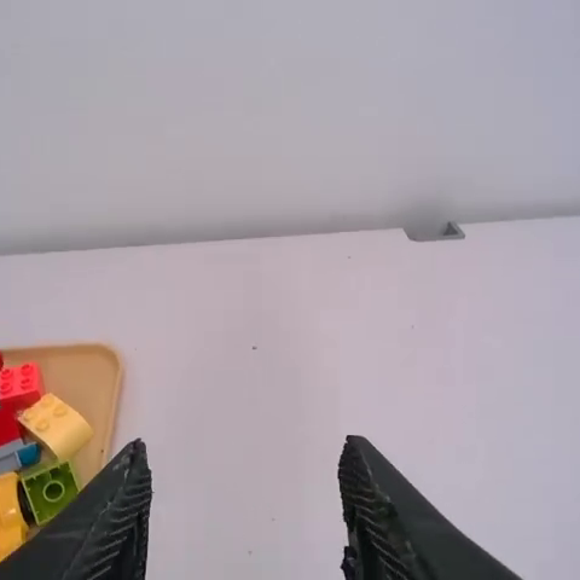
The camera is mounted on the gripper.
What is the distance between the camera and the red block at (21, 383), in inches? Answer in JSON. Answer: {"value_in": 15.2}
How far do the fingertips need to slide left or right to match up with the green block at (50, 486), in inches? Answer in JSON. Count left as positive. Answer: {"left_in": 4.9}
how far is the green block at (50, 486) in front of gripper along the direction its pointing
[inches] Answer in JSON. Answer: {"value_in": 6.2}
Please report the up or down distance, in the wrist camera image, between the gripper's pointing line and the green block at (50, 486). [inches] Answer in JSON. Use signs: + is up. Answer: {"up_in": -7.2}
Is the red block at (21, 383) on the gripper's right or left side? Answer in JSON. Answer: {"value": "left"}
